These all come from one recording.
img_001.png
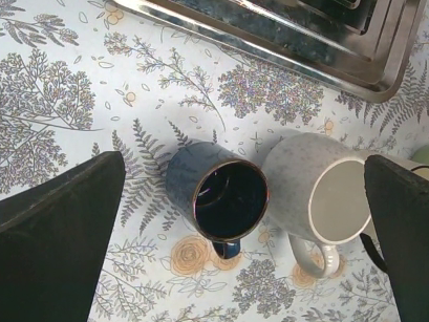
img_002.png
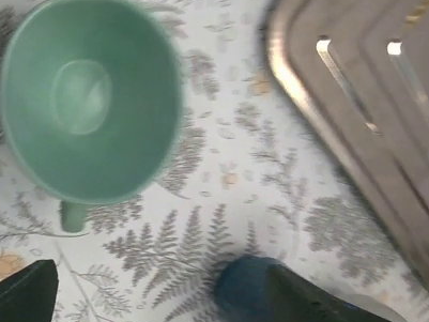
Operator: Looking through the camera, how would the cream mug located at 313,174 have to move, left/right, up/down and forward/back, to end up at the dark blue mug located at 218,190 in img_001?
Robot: Left: 7.9 cm, then down: 1.8 cm, then forward: 2.7 cm
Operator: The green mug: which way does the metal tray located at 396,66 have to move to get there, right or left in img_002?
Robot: Left
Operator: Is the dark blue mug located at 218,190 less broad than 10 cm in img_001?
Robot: Yes
